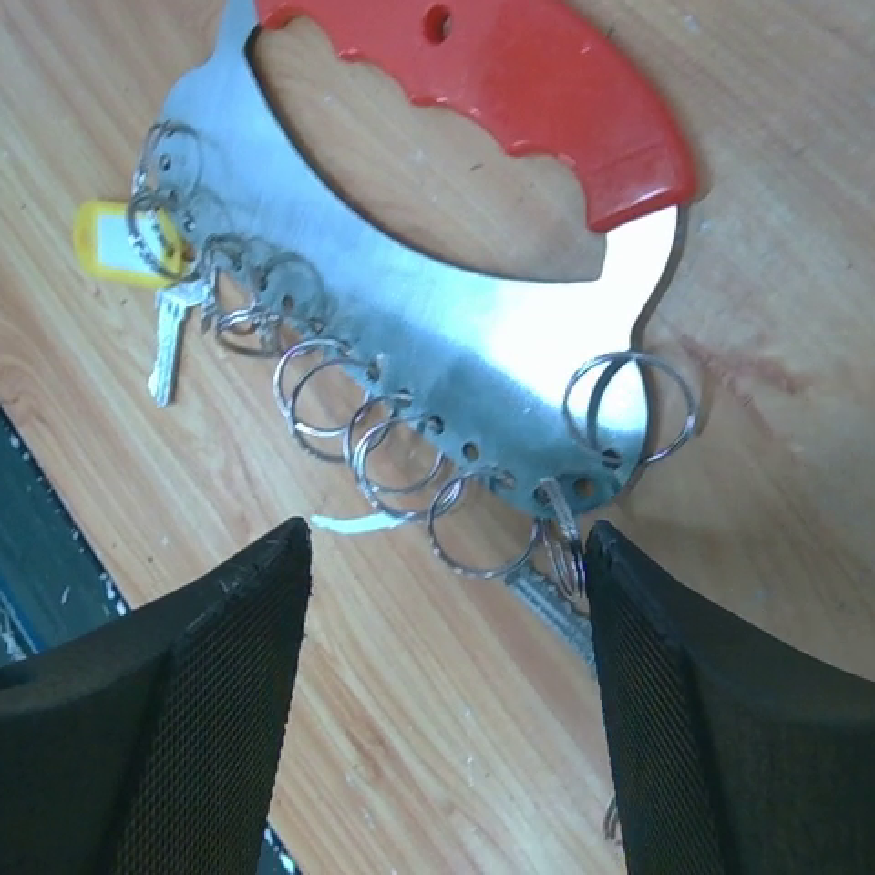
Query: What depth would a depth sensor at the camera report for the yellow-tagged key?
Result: About 22.4 centimetres from the camera.
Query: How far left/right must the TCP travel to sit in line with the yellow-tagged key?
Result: Looks like 10.3 centimetres to the left.
